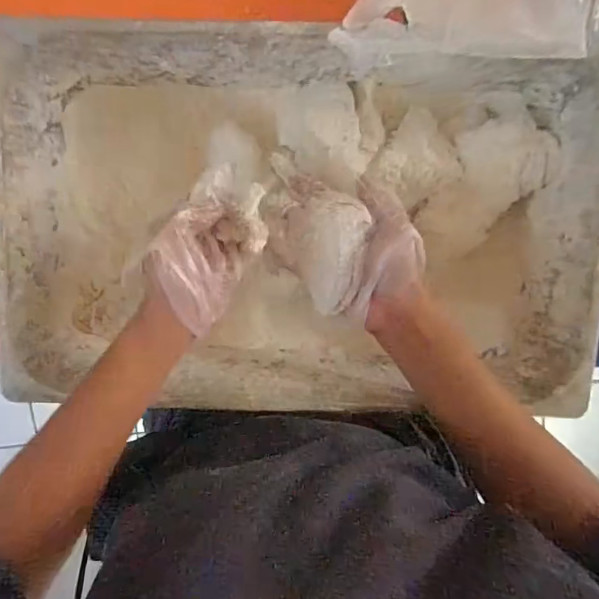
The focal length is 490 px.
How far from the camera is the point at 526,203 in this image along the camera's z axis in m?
0.525

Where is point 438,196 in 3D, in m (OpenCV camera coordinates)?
(0.135, -0.103, 0.505)

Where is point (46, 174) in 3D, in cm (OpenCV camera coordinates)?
(-24.6, -12.1, 44.6)

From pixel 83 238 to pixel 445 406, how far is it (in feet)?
1.313

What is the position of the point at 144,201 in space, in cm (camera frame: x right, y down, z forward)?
(-17.1, -10.8, 51.7)

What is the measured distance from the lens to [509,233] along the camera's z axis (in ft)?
1.787

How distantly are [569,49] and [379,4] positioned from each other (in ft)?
0.435

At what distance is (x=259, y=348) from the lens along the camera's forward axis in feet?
1.835

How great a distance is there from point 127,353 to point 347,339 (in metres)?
0.267

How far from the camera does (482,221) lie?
51.3cm

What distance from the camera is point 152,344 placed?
37.3 cm

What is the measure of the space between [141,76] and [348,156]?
0.710ft

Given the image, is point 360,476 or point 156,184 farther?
point 156,184

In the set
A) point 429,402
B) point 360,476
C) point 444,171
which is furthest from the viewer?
point 444,171

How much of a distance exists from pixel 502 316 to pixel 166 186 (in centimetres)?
39.0

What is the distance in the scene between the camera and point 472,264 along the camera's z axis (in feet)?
1.895

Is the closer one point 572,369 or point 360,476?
point 360,476

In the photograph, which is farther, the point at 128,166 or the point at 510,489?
the point at 128,166

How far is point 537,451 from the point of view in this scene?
396 millimetres

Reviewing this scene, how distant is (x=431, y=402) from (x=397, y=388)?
0.134 ft

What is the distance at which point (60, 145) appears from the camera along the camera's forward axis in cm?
47.3

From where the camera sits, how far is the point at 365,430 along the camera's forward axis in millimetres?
410

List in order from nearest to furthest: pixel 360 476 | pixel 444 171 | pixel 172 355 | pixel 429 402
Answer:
1. pixel 360 476
2. pixel 172 355
3. pixel 429 402
4. pixel 444 171
